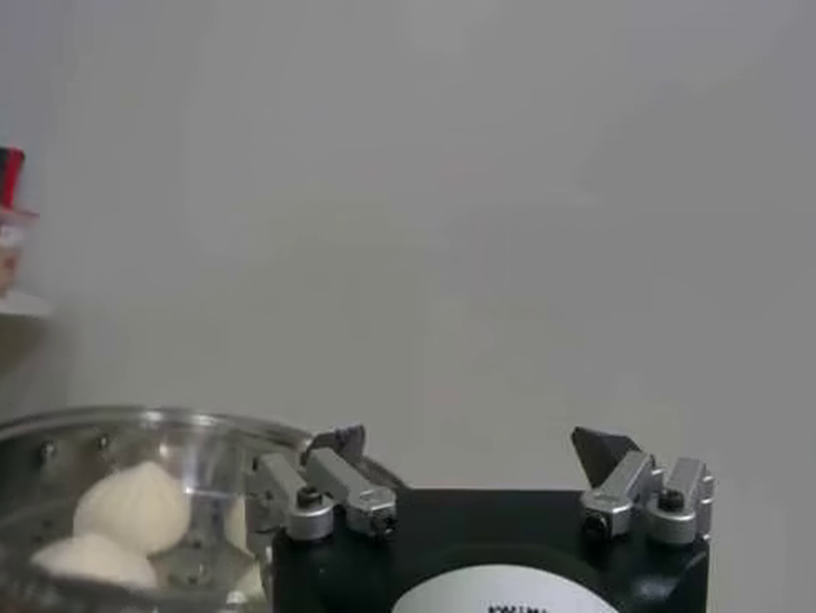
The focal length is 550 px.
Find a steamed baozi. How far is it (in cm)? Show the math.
Position in the image: (134, 507)
Opposite edges: (88, 490), (189, 520)
Span in pixels = sqrt((189 - 88)^2 + (520 - 490)^2) = 105 px
Real span ≈ 7.2 cm
Distance from the camera = focal length * real span / span in pixels = 550 * 7.2 / 105 = 37.7 cm
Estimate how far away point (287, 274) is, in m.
0.748
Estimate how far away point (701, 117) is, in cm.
54.8
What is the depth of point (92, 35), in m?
1.003
